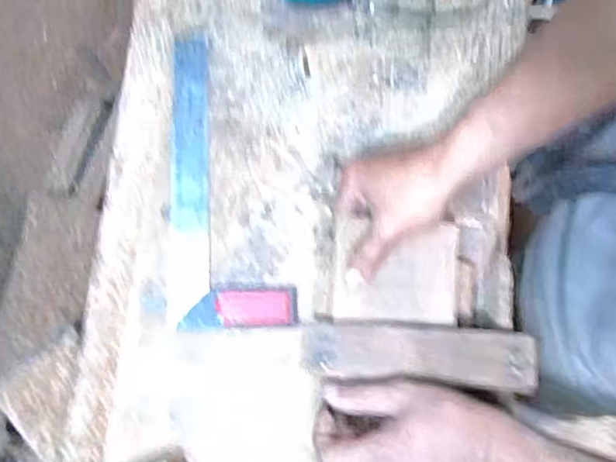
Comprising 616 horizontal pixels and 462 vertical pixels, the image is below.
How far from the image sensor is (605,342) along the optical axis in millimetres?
473

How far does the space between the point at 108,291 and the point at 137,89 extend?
8.45 inches

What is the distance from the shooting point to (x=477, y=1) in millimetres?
645

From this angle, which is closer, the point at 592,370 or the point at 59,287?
the point at 592,370

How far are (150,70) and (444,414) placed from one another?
1.473 ft

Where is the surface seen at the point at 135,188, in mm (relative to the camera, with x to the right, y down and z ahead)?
(-182, -45, 640)

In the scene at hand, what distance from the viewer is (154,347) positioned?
592 mm

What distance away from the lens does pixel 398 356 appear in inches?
19.43

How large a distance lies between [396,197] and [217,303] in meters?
0.23

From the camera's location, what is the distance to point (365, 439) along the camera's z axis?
440 mm

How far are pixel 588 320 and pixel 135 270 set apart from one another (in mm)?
421

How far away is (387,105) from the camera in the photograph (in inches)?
24.79

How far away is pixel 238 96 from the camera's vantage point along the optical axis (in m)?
0.63

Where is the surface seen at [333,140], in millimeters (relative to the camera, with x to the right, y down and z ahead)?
(26, -94, 628)

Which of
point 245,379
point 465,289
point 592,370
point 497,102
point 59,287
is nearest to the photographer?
point 497,102

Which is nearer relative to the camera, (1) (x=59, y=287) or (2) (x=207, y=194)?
(2) (x=207, y=194)

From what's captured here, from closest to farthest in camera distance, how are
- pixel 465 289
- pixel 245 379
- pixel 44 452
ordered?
pixel 465 289 < pixel 245 379 < pixel 44 452

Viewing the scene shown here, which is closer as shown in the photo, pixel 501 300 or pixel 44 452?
pixel 501 300

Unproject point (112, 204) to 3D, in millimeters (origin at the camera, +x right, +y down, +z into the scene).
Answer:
(-206, -28, 640)

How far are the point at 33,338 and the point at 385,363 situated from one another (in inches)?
29.96

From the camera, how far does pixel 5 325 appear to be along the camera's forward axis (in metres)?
1.13

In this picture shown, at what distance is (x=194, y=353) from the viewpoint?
594 mm

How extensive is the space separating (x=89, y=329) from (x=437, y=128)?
0.42m
